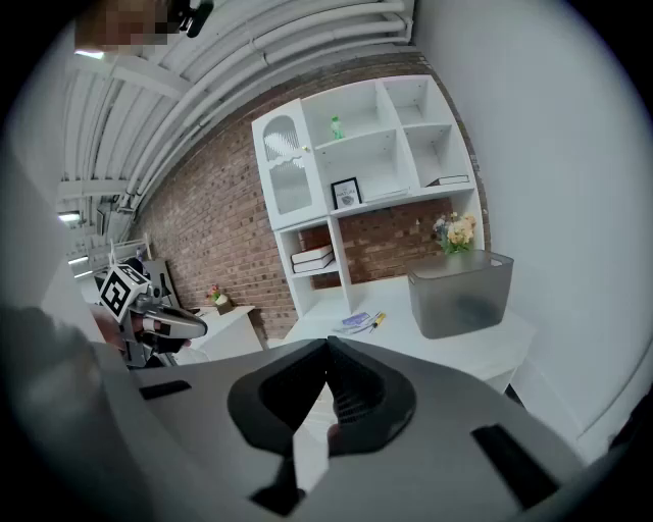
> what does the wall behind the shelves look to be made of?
Brick
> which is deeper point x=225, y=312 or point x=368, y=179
point x=225, y=312
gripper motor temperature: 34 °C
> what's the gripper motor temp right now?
The gripper motor is at 34 °C.
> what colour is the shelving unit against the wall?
White
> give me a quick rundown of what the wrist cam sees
The gripper is in the foreground, facing a white desk and hutch against a brick wall. The desk holds a grey bin, some flowers and a few small items, and the shelves hold a framed picture and a small green item. On the left there's another device with a black-and-white marker cube, under a ceiling with exposed white pipes.
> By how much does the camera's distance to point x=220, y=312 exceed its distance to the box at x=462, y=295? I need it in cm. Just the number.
78.6
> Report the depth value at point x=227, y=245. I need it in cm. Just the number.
123.5
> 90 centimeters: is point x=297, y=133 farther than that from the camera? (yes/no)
No
